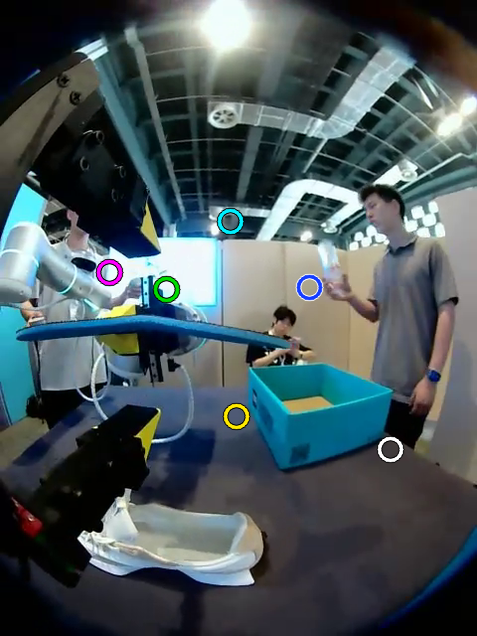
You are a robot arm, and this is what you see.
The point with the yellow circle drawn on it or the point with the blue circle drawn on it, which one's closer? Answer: The point with the yellow circle drawn on it
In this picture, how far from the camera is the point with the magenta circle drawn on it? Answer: 5.4 feet
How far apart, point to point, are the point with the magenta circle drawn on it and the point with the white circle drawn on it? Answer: 7.1 feet
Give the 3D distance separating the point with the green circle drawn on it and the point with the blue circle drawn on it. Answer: 4.7 feet
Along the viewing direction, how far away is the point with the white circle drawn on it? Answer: 1.1 feet
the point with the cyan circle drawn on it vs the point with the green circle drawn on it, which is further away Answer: The point with the cyan circle drawn on it
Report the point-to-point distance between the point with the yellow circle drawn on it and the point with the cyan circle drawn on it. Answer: 19.7 feet
